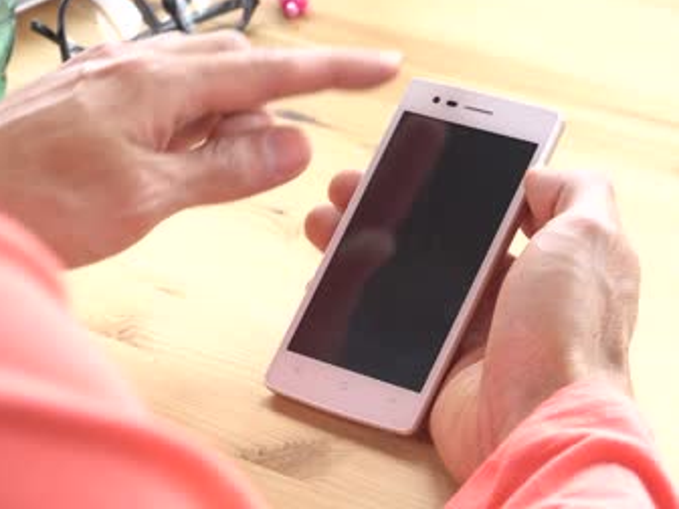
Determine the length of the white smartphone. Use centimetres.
~13.2 cm
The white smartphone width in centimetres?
~5.8 cm
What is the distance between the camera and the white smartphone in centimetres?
~75.4 cm
